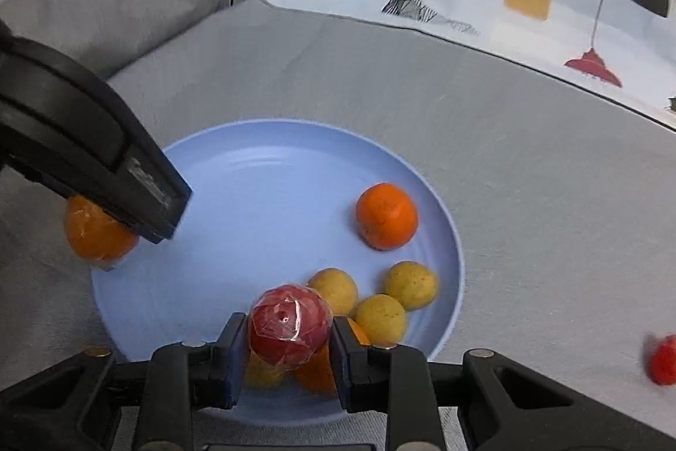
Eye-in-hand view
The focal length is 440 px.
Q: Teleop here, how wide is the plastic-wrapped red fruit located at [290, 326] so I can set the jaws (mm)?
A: Roughly 27 millimeters
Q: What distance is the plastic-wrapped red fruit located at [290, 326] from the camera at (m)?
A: Roughly 0.13 meters
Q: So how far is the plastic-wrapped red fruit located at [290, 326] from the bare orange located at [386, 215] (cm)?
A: Roughly 12 centimeters
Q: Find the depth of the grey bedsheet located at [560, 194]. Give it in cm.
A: Roughly 29 centimeters
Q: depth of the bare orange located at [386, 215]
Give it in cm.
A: Roughly 23 centimeters
